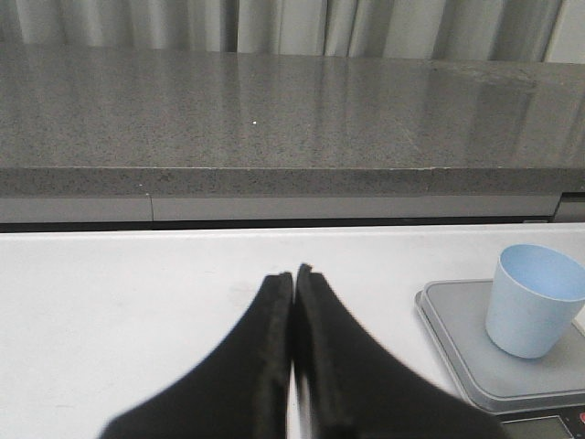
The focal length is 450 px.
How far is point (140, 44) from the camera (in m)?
1.106
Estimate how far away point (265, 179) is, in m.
0.584
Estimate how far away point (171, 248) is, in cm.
57.5
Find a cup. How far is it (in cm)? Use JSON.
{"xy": [535, 299], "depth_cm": 36.5}
